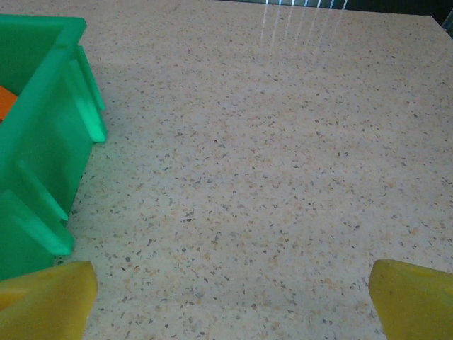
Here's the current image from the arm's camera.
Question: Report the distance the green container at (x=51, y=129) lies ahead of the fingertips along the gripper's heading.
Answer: Roughly 74 millimeters.

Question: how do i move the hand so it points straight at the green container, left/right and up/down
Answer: Jog 96 millimeters left and 28 millimeters up.

